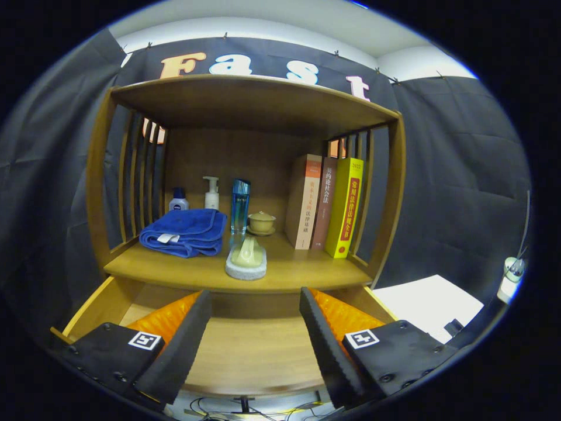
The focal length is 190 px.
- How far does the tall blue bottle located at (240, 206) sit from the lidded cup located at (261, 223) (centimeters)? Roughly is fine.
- Looks like 8 cm.
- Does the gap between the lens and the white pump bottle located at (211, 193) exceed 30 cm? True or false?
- true
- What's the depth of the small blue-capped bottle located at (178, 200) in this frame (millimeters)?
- Roughly 521 mm.
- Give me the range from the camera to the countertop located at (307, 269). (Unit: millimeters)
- About 373 mm.
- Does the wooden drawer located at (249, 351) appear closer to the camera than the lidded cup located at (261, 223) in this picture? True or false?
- true
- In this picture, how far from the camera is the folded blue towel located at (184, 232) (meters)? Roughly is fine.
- The folded blue towel located at (184, 232) sits about 0.37 m away.
